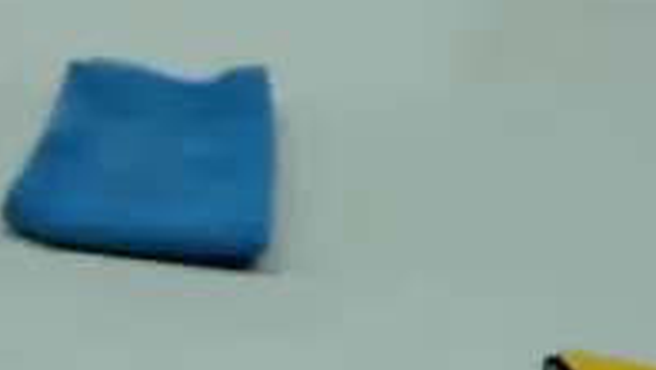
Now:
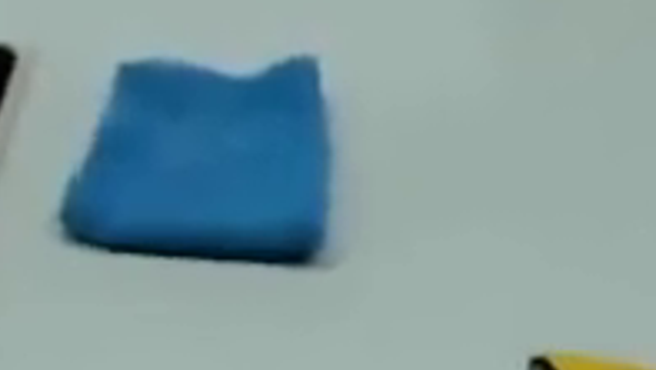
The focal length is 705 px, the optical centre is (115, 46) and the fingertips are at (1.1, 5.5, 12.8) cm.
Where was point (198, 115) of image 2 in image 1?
[147, 116]
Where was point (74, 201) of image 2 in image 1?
[19, 196]
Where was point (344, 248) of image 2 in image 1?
[291, 255]
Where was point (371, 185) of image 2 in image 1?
[320, 194]
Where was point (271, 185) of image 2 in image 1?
[219, 189]
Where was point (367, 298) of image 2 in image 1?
[316, 305]
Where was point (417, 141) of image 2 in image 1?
[367, 154]
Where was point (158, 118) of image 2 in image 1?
[106, 117]
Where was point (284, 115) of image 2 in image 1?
[234, 121]
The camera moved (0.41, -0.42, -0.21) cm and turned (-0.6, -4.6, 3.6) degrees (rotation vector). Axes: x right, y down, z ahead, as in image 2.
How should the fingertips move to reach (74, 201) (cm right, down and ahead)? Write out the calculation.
Match in image 1: (19, 196)
Lens distortion: too large to triangulate
Depth ≈ 25.3 cm
Right of the camera = (x - centre x) × depth / focal length = (74 - 115) × 25.3 / 705 = -1.5 cm
Down from the camera = (y - centre y) × depth / focal length = (201 - 46) × 25.3 / 705 = 5.6 cm
From the fingertips = (right, down, depth) - fingertips = (-1.5, 5.6, 25.3) - (1.1, 5.5, 12.8) = (-2.6, 0.1, 12.5) cm
Would the fingertips close on that exact spot? no
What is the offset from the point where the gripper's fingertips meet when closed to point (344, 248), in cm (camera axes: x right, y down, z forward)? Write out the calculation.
Match in image 1: (291, 255)
Lens distortion: too large to triangulate
Depth ≈ 23.3 cm
Right of the camera ≈ 8.1 cm
Down from the camera ≈ 7.1 cm
From the fingertips = (right, down, depth) - fingertips = (8.1, 7.1, 23.3) - (1.1, 5.5, 12.8) = (7.0, 1.6, 10.5) cm
Would the fingertips close on that exact spot? no
